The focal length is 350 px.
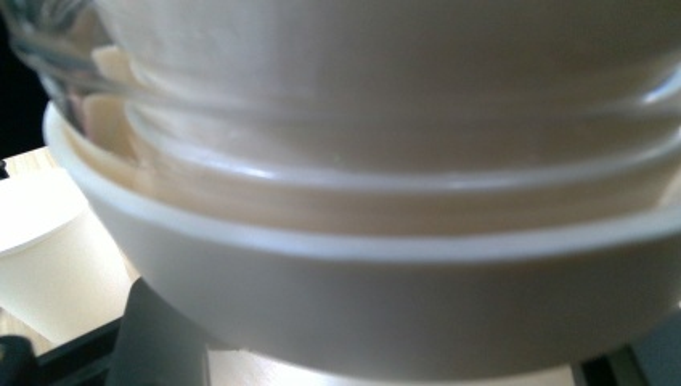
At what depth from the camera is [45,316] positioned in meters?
0.197

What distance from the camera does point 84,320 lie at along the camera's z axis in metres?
0.212

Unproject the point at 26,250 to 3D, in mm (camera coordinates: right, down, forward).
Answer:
(-154, 28, 170)

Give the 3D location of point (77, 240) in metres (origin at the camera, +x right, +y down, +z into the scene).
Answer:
(-0.144, 0.026, 0.190)

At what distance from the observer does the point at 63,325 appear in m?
0.207

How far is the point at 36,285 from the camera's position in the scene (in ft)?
0.597

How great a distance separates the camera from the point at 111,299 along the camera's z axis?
22.1 centimetres

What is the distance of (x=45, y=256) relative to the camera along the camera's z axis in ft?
0.583

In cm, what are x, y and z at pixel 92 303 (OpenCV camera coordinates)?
(-15.0, 6.7, 21.0)

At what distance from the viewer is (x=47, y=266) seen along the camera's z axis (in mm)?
180

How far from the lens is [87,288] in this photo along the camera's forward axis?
0.204 m

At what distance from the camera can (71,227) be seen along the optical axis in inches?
7.28
